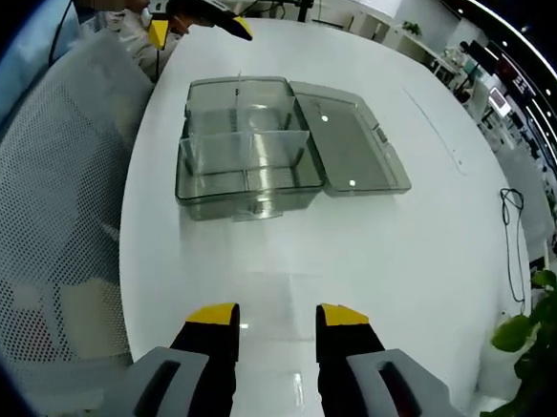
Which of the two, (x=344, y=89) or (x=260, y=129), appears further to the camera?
(x=344, y=89)

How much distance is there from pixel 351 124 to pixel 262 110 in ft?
0.379

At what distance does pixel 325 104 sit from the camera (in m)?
0.232

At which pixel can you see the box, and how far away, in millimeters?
[244, 154], 181 millimeters

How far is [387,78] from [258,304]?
574mm

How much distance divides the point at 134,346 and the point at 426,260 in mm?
329

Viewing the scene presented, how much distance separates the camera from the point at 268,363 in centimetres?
13.2

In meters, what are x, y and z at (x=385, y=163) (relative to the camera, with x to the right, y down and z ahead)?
(0.125, -0.054, 0.210)

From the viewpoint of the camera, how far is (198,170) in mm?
186

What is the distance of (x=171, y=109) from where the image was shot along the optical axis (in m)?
0.228

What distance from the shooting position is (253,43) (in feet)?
1.168

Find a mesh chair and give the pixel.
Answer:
(58,173)

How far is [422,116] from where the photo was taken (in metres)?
0.344

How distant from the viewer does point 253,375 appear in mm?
125

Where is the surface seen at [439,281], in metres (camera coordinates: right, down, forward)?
(0.209, 0.091, 0.186)

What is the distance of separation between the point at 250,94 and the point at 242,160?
0.103 m

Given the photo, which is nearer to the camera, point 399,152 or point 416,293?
point 416,293

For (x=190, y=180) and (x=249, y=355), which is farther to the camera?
(x=190, y=180)

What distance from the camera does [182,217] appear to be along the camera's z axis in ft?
0.566
